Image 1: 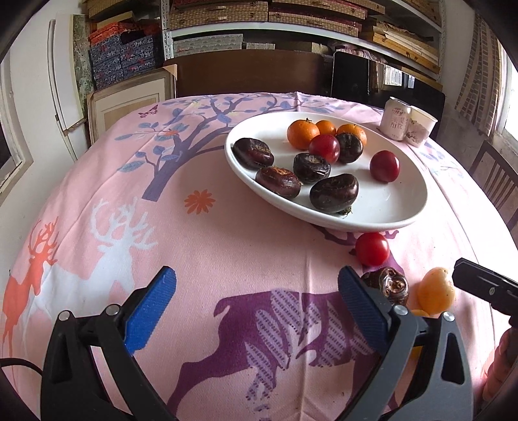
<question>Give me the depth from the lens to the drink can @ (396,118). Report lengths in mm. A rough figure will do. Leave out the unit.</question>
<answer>310</answer>
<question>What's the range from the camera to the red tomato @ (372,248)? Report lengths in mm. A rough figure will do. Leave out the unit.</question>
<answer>136</answer>
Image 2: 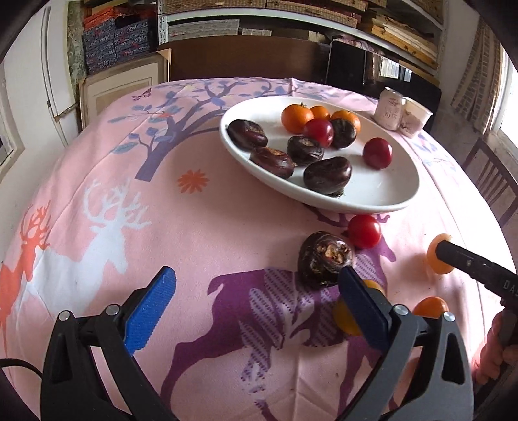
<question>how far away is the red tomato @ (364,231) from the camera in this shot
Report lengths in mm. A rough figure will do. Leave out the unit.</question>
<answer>143</answer>
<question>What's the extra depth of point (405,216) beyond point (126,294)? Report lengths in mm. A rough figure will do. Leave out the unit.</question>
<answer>68</answer>
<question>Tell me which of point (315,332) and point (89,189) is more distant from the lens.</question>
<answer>point (89,189)</answer>
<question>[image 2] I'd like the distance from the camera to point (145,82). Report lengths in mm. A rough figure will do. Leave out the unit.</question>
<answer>790</answer>
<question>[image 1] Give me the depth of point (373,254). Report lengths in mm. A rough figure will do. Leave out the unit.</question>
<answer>136</answer>
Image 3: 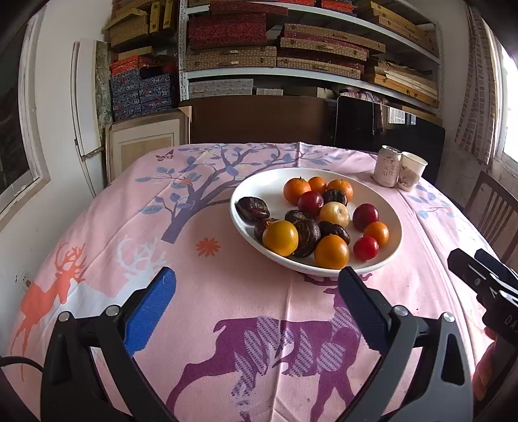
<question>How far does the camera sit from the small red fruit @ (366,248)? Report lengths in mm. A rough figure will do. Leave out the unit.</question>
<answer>205</answer>
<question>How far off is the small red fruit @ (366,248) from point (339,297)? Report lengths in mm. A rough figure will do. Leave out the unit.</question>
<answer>64</answer>
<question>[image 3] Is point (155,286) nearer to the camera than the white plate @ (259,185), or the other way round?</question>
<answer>point (155,286)</answer>
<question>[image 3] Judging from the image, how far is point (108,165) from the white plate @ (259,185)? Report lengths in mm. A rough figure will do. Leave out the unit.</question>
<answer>1293</answer>
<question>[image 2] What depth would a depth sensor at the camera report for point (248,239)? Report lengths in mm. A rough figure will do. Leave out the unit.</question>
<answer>157</answer>
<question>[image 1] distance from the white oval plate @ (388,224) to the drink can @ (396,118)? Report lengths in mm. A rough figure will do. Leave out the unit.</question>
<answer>339</answer>
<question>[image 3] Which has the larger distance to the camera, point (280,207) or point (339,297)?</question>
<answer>point (280,207)</answer>
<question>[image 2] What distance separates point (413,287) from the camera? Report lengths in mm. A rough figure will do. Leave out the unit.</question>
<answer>130</answer>
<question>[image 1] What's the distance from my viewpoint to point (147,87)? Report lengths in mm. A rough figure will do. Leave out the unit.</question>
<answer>827</answer>
